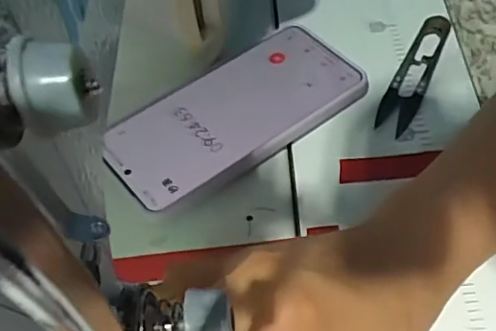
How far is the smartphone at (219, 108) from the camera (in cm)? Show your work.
Opposite edges: (120, 181), (340, 54)
Actual span across the line of sight ≈ 15.1 cm
Span in pixels = √((340 − 120)² + (181 − 54)²) = 254 px
Focal length ≈ 550 px
Distance = focal length × actual span ÷ span in pixels = 550 × 15.1 ÷ 254 = 32.7 cm
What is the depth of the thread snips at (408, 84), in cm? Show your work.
Opposite edges: (436, 16), (376, 129)
Actual span across the line of sight ≈ 8.2 cm
Span in pixels = √((436 − 376)² + (129 − 16)²) = 128 px
Distance = focal length × actual span ÷ span in pixels = 550 × 8.2 ÷ 128 = 35.2 cm
